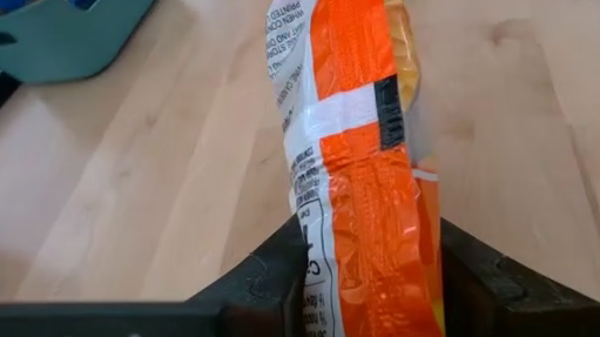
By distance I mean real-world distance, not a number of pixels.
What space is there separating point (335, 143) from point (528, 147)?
16.4cm

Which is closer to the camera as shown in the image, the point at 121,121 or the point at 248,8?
the point at 121,121

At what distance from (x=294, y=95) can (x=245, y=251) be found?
14.5cm

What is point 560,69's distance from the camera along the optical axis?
0.214 meters

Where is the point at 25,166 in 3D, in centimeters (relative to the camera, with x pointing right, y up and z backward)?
(-22.6, 0.2, -33.2)

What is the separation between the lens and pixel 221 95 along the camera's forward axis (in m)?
0.303

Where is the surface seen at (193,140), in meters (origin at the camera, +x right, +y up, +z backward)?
(-0.077, 0.021, -0.283)

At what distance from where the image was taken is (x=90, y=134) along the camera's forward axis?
329 millimetres

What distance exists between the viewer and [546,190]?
6.97 inches

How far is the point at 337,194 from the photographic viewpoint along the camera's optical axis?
0.075 metres

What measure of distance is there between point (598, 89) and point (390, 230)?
208 millimetres

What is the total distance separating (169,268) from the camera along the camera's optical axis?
225mm

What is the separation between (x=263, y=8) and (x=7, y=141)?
10.30 inches

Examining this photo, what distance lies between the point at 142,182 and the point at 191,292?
0.099m

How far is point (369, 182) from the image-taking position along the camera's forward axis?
0.071 meters

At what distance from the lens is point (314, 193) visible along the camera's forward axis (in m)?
0.079

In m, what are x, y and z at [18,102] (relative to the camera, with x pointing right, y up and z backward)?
(-0.279, 0.066, -0.399)

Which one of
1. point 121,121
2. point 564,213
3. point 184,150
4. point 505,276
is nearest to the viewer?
point 505,276

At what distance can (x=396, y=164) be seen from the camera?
6.9 cm

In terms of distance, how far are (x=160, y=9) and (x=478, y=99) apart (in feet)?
1.164

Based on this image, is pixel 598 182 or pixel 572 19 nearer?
pixel 598 182

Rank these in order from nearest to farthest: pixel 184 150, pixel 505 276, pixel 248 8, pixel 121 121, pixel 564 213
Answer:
pixel 505 276 → pixel 564 213 → pixel 184 150 → pixel 121 121 → pixel 248 8
